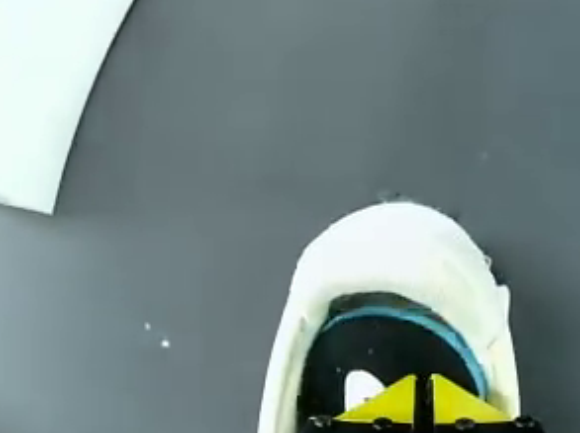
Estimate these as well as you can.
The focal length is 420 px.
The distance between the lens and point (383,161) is two hundred five millimetres.
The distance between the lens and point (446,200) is one hundred ninety-two millimetres.
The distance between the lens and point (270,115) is two hundred thirty millimetres.
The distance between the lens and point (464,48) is two hundred ten millimetres.
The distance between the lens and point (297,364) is one hundred twenty-eight millimetres.
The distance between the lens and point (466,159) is one hundred ninety-four millimetres.
